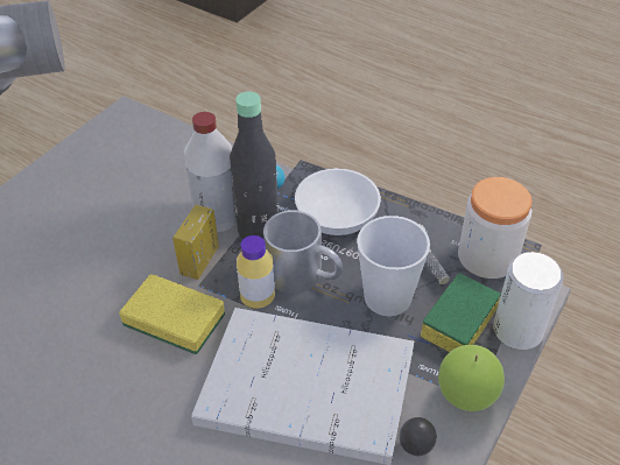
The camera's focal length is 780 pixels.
Prompt: More than 500 centimeters between the camera and pixel (535,230)? Yes or no?
Response: no

Prompt: I want to know how far the sponge seen at (173,314) is from the bottle seen at (253,169).
Response: 20.9 centimeters

Prompt: What distance separates the book seen at (307,386) from the camera?
Response: 92.9 centimeters

